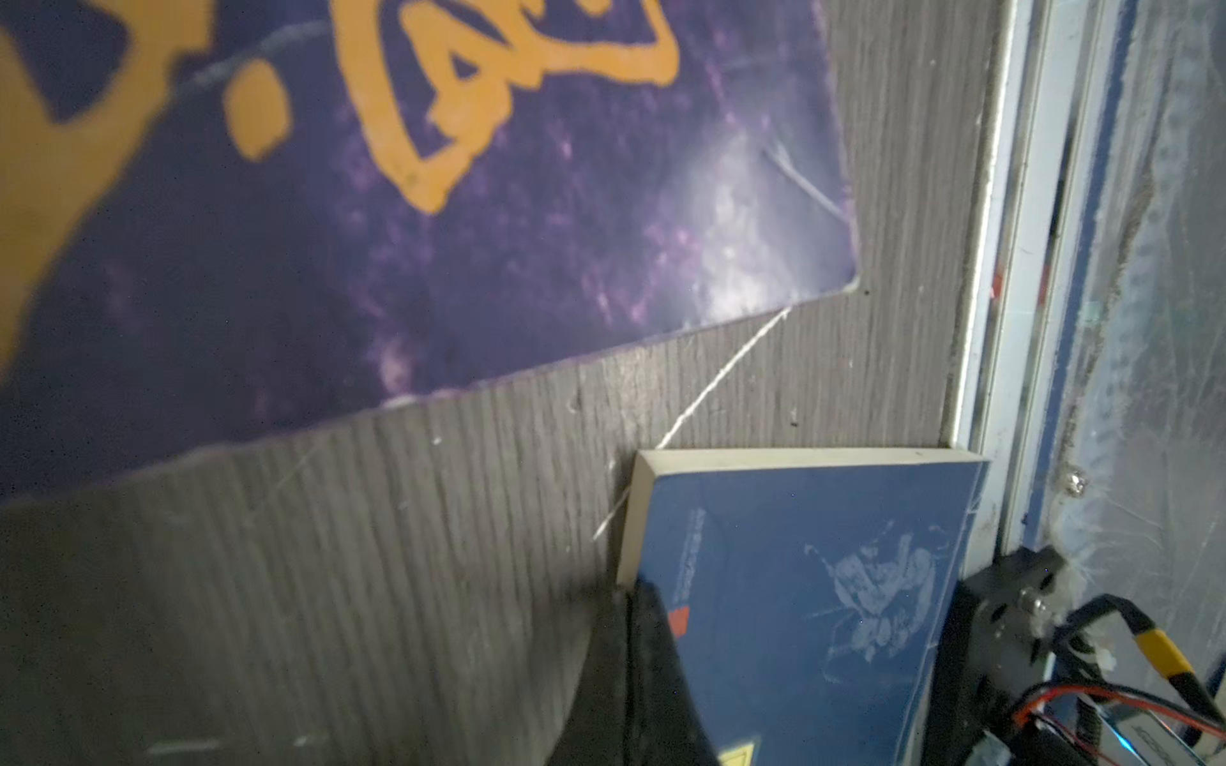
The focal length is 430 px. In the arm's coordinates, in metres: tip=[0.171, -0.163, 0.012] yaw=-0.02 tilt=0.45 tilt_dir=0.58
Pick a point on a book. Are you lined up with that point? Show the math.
Book: pixel (798, 551)
Going straight down, the gripper lands at: (613, 591)
Error right in the image ~ 0.048 m
Error up in the image ~ 0.002 m
Image right, in the arm's axes = (cos(yaw), sin(yaw)) = (cos(-0.02), sin(-0.02)) = (1.000, -0.020)
Image up, in the arm's axes = (-sin(yaw), cos(yaw)) = (0.020, 1.000)
Move = error right * image right + error up * image up = 0.048 * (1.000, -0.020) + 0.002 * (0.020, 1.000) = (0.048, 0.001) m
Target = tip + move = (0.171, -0.163) + (0.048, 0.001) = (0.219, -0.162) m
Distance to move = sqrt(0.048**2 + 0.001**2) = 0.048 m
Lined up (within 0.02 m)? 0.048 >= 0.02, so no
